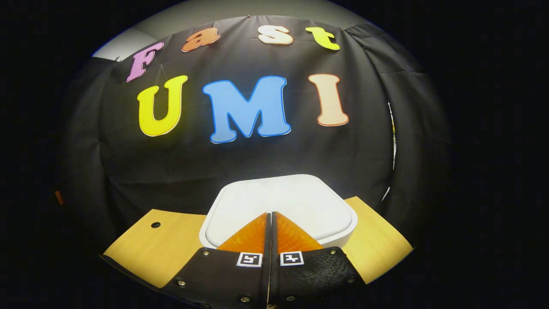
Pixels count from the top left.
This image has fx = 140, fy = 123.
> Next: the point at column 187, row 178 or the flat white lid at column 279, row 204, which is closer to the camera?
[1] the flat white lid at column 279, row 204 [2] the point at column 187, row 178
[1] the flat white lid at column 279, row 204
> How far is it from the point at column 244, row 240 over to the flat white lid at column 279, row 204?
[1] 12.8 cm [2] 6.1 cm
[1] 12.8 cm
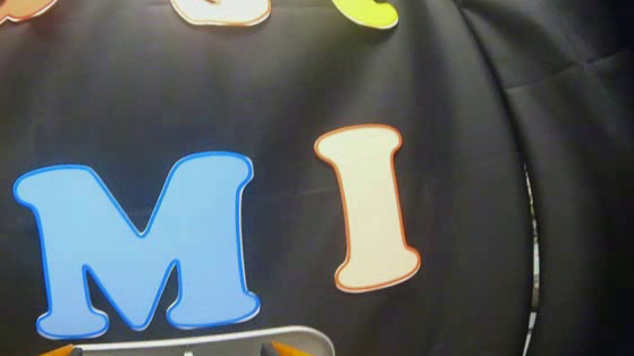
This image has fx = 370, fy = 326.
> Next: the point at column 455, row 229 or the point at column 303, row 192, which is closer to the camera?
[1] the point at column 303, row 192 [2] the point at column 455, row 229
[1] the point at column 303, row 192
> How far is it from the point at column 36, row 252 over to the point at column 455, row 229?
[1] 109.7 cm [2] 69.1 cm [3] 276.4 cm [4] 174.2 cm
[2] 69.1 cm
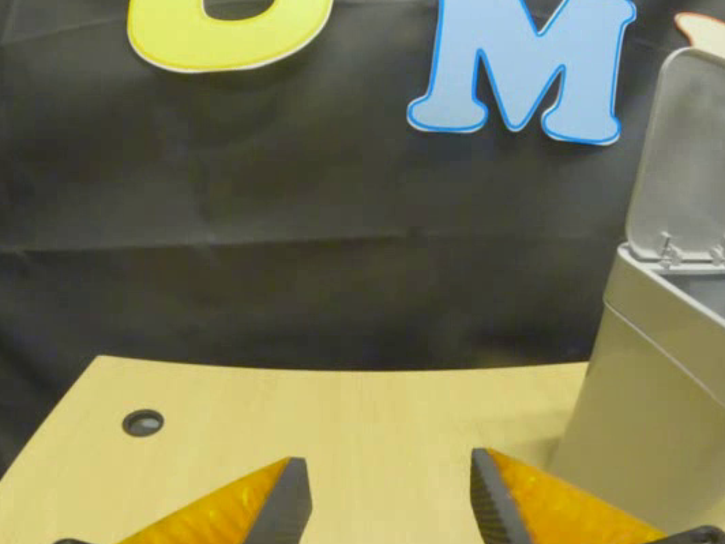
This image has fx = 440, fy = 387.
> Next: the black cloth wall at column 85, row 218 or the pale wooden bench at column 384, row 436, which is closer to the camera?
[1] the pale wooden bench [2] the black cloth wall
[1] the pale wooden bench
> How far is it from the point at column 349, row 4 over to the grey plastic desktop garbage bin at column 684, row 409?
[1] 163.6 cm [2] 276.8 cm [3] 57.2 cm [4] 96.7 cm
[3] 57.2 cm
